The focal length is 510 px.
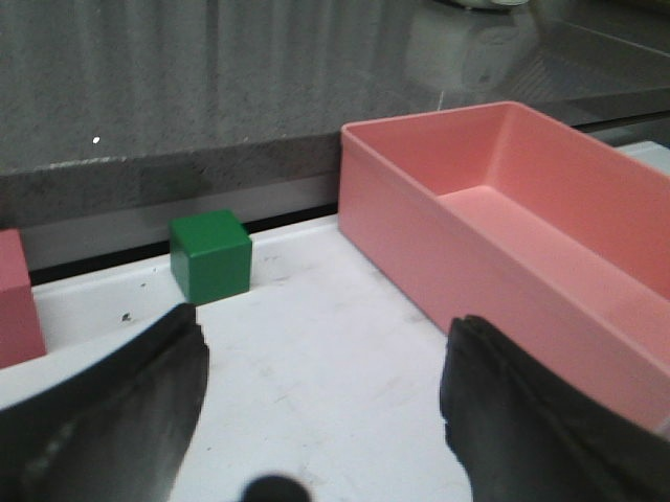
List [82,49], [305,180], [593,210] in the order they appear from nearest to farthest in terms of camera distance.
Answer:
1. [305,180]
2. [593,210]
3. [82,49]

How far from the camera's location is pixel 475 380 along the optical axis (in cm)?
9.8

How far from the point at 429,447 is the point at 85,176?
0.959 ft

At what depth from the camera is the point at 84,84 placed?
469 mm

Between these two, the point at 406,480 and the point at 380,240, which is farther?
the point at 380,240

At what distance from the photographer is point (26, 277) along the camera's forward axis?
12.09 inches

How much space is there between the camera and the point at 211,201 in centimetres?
42.9

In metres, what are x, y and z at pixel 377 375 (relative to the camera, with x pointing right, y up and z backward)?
(0.029, -0.104, -0.359)

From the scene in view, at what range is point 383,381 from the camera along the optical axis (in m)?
0.355

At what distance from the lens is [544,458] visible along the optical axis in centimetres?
7.6

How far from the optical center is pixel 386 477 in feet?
0.983

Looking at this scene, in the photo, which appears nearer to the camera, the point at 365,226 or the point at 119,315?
the point at 119,315

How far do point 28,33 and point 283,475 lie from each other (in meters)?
0.544

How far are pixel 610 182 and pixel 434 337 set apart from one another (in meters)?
0.244

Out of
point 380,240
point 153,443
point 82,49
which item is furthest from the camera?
point 82,49

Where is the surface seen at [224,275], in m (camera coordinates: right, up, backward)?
(-0.084, -0.036, -0.387)

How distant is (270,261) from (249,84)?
0.200 metres

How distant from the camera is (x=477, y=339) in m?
0.098

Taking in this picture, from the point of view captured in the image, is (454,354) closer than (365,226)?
Yes

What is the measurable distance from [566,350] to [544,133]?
30.6 cm

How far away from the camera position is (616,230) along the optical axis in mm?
494

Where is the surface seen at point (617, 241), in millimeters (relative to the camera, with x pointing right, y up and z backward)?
(269, -13, -496)

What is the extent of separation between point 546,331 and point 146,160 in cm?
29.6
